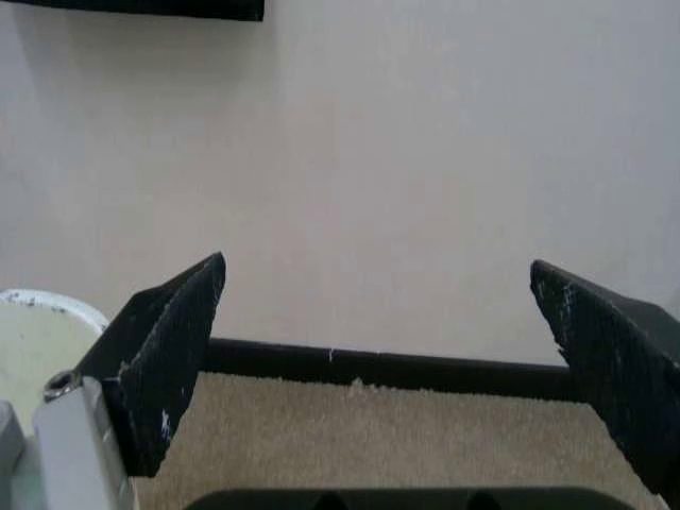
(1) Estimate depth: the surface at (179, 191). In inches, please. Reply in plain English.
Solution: From the lens, the surface at (179, 191) is about 18.6 inches away.
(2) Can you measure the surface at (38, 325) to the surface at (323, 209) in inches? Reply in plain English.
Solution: From the surface at (38, 325) to the surface at (323, 209) it is 12.4 inches.
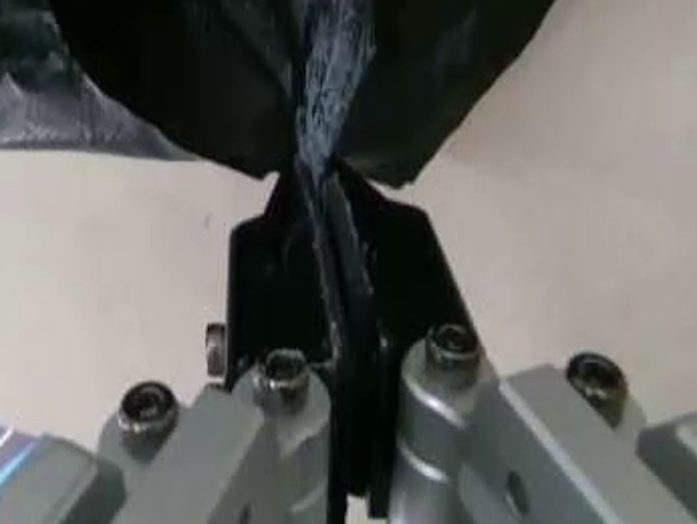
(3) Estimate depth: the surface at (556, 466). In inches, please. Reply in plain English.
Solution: From the lens, the surface at (556, 466) is about 3.0 inches away.
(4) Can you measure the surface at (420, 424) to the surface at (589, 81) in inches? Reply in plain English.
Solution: From the surface at (420, 424) to the surface at (589, 81) it is 12.9 inches.
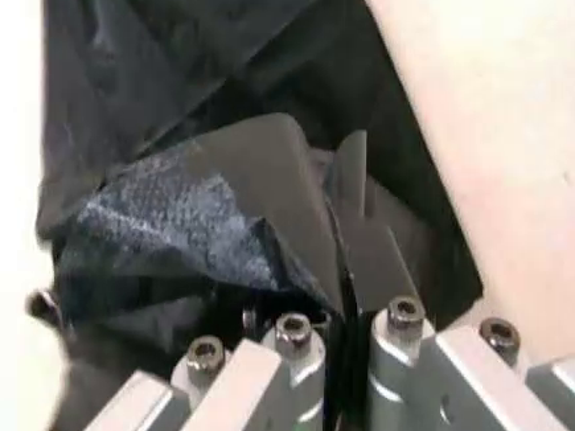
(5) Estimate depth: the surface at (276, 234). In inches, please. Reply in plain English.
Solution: From the lens, the surface at (276, 234) is about 4.3 inches away.
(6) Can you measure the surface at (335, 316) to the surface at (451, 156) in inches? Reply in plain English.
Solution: From the surface at (335, 316) to the surface at (451, 156) it is 11.1 inches.
